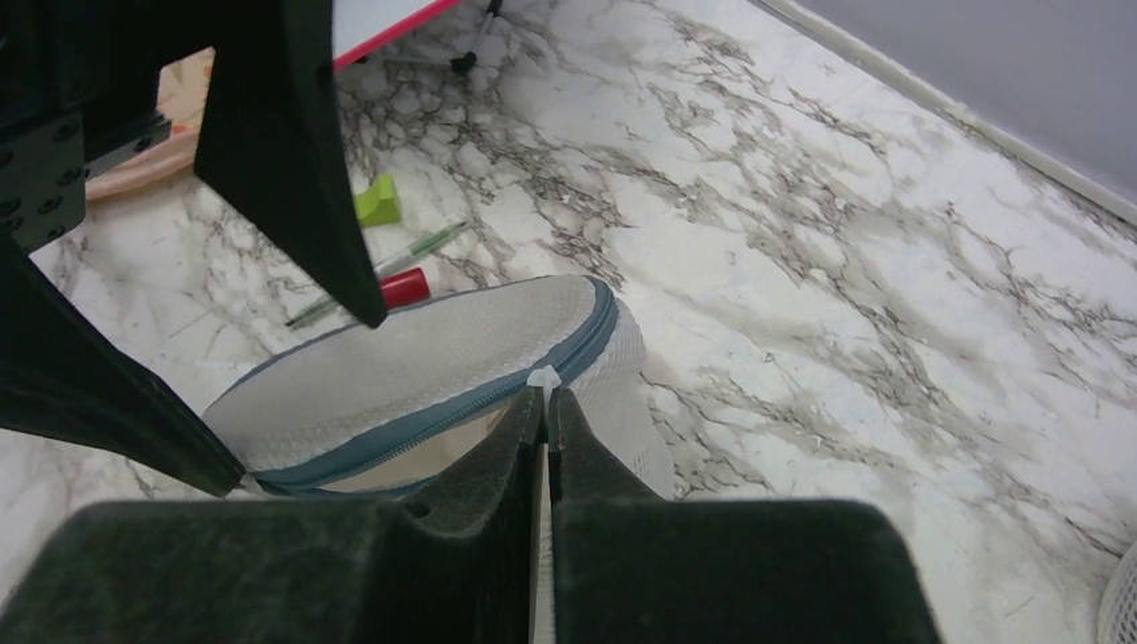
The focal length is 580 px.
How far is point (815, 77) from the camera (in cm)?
50.9
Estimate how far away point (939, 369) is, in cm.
36.1
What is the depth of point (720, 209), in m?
0.429
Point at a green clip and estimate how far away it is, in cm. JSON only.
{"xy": [377, 201], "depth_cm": 40.6}
